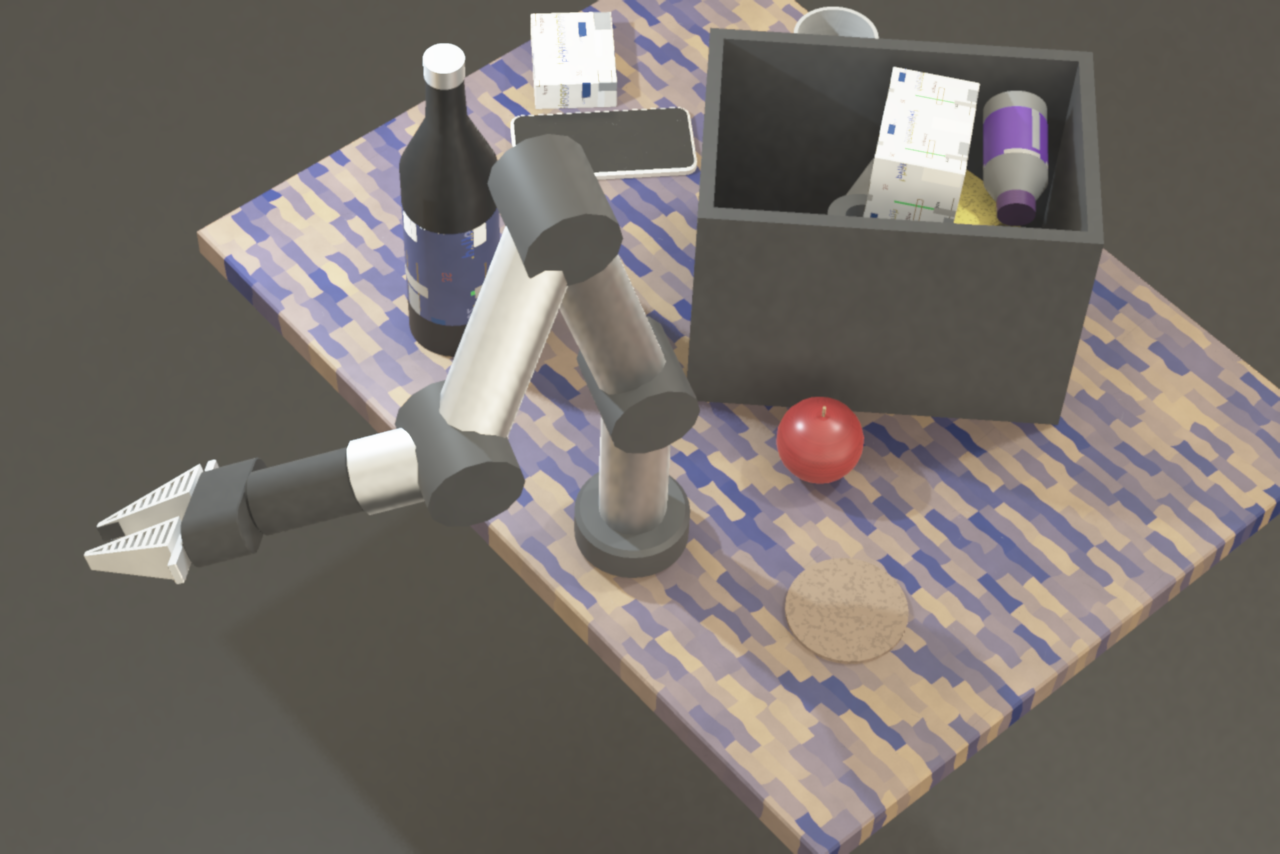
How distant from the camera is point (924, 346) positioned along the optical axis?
6.756 feet

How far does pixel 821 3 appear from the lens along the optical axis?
3.480 metres

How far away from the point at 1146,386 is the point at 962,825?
74.5cm

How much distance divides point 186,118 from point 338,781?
978mm

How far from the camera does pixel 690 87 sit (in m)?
2.345

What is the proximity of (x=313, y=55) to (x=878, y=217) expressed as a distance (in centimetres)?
154.3

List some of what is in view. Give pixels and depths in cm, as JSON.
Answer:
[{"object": "coaster", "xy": [846, 611], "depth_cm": 200.8}, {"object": "bottle", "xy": [1015, 154], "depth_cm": 203.7}]

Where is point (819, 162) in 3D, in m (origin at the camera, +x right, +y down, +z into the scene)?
(0.147, -0.217, 2.176)

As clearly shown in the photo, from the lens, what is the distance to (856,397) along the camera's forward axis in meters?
2.115

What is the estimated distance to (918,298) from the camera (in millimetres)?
2014

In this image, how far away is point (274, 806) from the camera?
8.979 feet

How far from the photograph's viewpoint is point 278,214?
88.22 inches

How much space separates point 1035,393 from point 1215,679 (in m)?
0.878

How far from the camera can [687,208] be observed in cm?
225.8

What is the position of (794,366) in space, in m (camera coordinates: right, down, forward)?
(0.122, -0.048, 2.089)

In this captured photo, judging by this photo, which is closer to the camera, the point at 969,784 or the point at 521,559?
the point at 521,559

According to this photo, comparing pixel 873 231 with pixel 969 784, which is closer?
pixel 873 231

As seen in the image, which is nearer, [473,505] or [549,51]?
[473,505]
